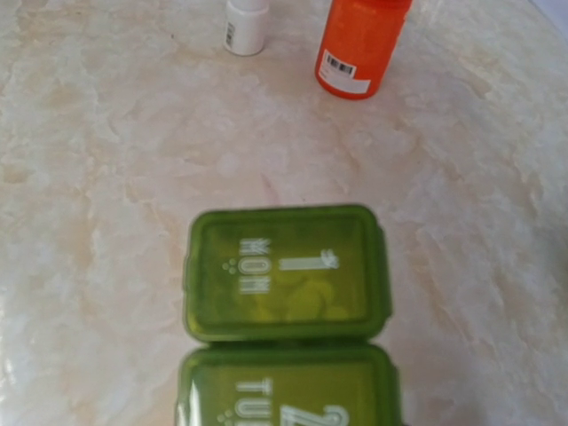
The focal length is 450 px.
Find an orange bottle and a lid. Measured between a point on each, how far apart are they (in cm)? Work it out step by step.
Orange bottle: pixel (364, 28), depth ≈ 28.4 cm
Lid: pixel (275, 274), depth ≈ 8.7 cm
Gap across the image ≈ 14.5 cm
Depth gap = 28.4 - 8.7 = 19.7 cm
Total distance = sqrt(gap across the image^2 + depth gap^2) = sqrt(14.5^2 + 19.7^2) = 24.5 cm
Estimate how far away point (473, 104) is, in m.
0.359
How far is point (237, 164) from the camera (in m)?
0.286
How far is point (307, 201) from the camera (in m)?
0.277
